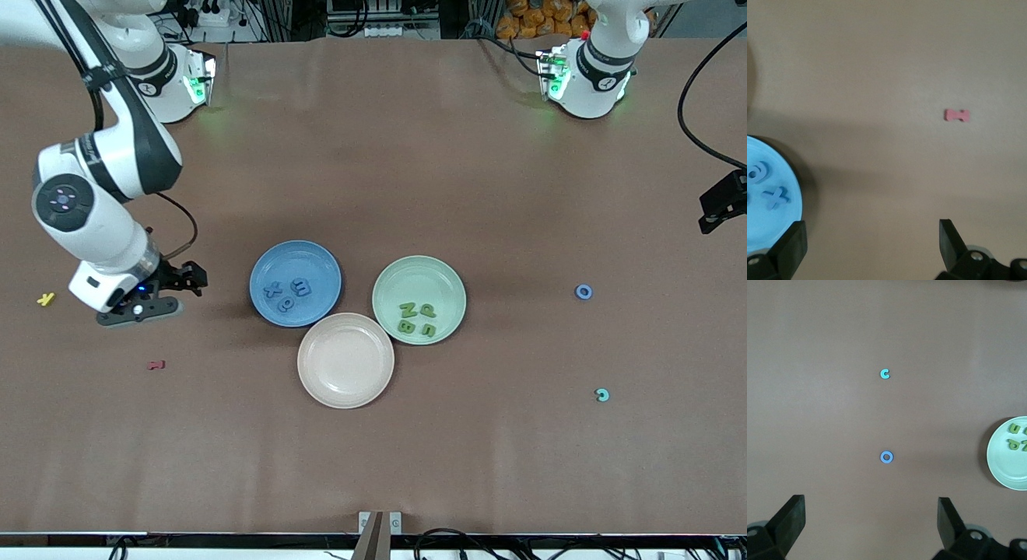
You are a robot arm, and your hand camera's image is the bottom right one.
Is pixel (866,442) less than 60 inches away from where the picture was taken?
yes
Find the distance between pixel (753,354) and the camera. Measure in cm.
approximately 59.5 centimetres
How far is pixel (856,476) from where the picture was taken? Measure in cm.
approximately 61.7 centimetres
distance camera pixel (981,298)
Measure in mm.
approximately 595 millimetres
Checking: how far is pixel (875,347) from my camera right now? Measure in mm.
approximately 598 millimetres
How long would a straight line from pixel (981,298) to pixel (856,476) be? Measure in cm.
approximately 58.1 centimetres
